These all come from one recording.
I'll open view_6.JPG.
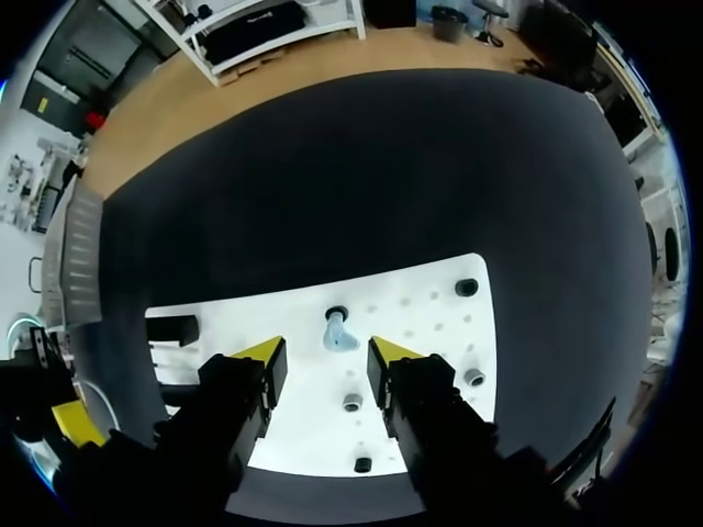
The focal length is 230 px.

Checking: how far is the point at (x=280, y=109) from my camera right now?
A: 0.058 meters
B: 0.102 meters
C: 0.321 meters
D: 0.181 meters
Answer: D: 0.181 meters
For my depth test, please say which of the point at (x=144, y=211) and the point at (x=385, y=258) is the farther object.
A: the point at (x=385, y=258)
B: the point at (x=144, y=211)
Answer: B: the point at (x=144, y=211)
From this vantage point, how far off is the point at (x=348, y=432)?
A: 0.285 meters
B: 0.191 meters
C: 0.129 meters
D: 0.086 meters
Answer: C: 0.129 meters
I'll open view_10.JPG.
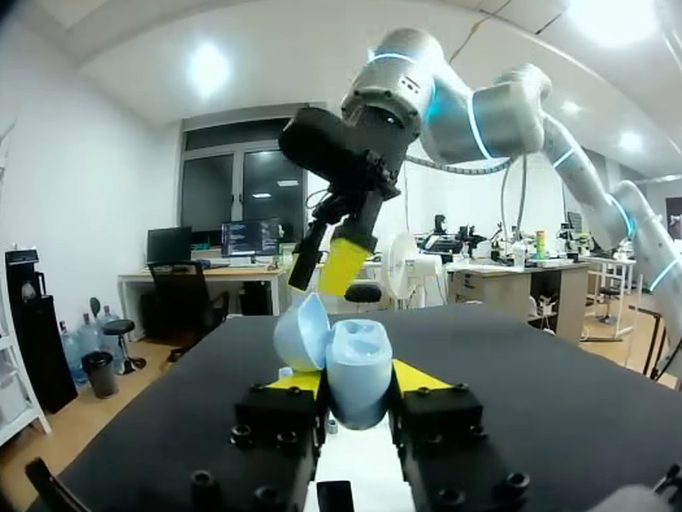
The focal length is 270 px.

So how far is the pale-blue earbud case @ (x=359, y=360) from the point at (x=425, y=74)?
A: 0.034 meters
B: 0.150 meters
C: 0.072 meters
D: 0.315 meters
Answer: D: 0.315 meters
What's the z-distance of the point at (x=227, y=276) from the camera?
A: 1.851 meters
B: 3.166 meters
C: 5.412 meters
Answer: A: 1.851 meters
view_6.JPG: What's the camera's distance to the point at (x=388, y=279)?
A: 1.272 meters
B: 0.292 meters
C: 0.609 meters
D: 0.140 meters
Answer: D: 0.140 meters
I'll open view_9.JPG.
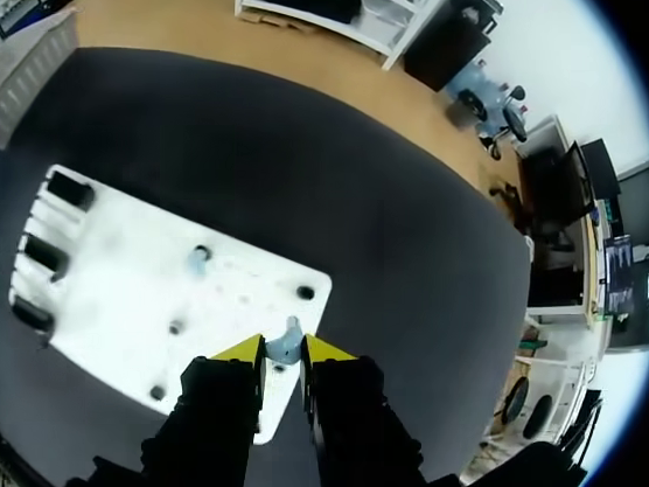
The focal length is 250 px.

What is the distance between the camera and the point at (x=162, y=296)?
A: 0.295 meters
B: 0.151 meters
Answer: B: 0.151 meters
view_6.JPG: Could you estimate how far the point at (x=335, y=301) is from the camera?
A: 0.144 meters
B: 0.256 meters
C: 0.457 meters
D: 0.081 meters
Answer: A: 0.144 meters
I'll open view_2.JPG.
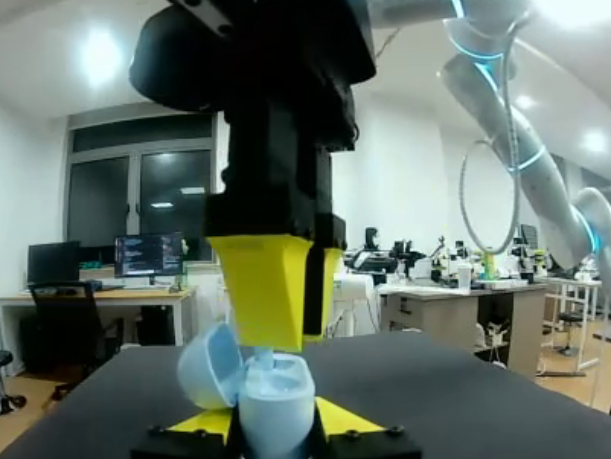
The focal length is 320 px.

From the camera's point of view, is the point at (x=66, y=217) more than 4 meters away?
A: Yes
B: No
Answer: B: No
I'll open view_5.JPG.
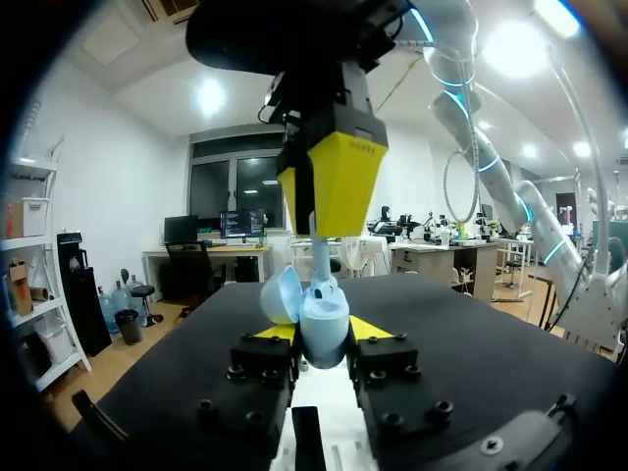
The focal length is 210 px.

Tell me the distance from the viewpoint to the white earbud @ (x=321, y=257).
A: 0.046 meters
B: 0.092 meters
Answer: B: 0.092 meters
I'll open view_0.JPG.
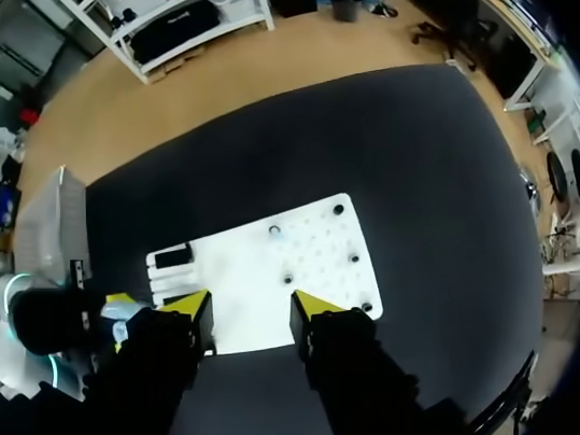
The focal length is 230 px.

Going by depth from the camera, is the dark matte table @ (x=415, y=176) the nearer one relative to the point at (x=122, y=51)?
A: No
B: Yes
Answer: B: Yes
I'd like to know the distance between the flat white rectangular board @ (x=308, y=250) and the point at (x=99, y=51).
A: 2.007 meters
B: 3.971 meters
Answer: B: 3.971 meters
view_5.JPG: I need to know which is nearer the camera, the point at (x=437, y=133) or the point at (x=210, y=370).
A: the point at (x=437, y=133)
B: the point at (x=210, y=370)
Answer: B: the point at (x=210, y=370)
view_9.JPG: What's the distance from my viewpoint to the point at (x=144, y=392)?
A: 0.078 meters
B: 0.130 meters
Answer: B: 0.130 meters
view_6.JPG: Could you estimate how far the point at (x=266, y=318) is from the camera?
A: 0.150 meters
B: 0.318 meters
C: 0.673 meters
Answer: A: 0.150 meters
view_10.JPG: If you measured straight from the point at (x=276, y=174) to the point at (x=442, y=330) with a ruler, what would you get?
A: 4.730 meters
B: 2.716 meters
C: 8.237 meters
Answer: B: 2.716 meters
